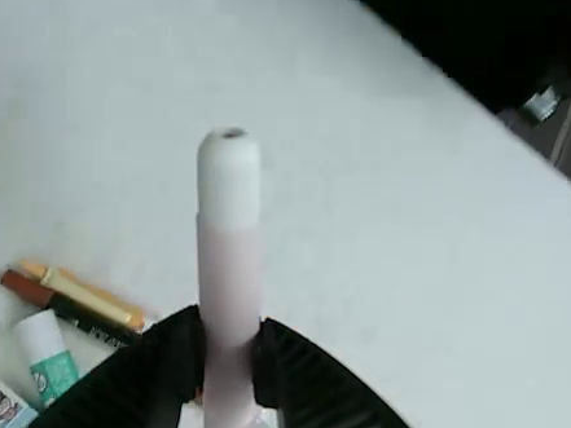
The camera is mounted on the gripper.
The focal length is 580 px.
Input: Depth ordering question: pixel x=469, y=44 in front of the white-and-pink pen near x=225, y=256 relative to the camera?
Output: No
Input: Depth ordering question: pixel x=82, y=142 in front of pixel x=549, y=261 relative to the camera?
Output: Yes
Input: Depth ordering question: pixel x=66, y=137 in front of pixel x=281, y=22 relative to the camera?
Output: Yes
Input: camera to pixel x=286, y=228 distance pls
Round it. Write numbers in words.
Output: Thirty-four centimetres
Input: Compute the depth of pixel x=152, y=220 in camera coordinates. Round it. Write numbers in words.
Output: Thirty-one centimetres
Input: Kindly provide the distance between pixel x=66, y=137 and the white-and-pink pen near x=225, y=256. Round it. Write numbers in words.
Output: Twenty-one centimetres
